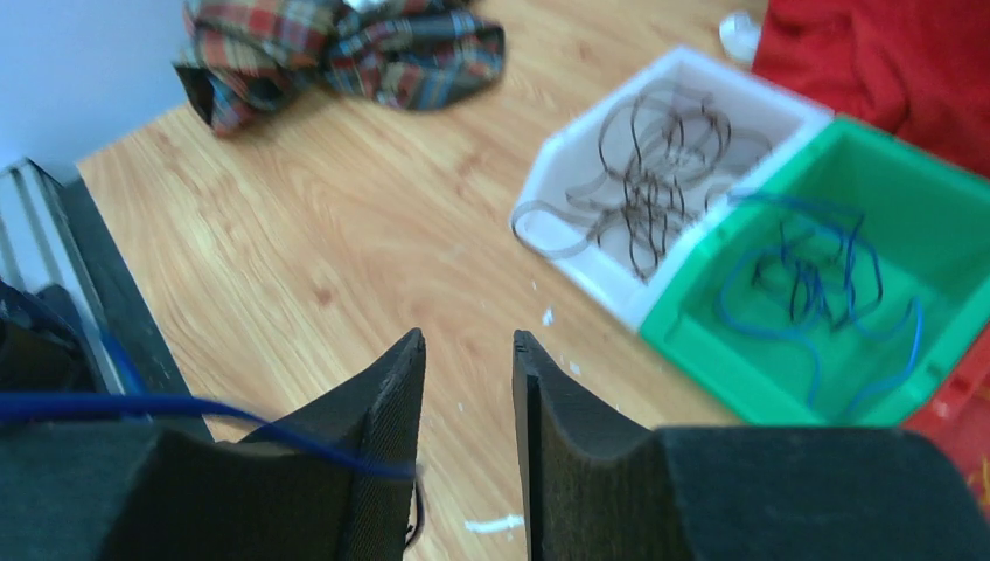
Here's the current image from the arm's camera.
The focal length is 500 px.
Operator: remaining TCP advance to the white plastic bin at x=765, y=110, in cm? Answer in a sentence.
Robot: To be level with the white plastic bin at x=765, y=110, the gripper must still advance 22 cm.
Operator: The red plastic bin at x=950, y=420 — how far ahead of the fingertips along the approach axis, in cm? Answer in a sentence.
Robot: The forward distance from the fingertips along the gripper's pointing direction to the red plastic bin at x=950, y=420 is 1 cm.
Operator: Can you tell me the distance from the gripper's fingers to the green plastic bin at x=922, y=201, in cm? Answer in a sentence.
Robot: Measured from the fingertips, the green plastic bin at x=922, y=201 is 31 cm away.
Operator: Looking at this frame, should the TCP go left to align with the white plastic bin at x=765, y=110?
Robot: no
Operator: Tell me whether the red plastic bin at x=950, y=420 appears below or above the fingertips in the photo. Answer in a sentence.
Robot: The red plastic bin at x=950, y=420 appears below the fingertips in the photo.
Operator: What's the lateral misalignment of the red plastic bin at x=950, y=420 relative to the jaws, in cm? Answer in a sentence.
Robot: Laterally, the red plastic bin at x=950, y=420 lies away from the gripper tips by 20 cm to the right.
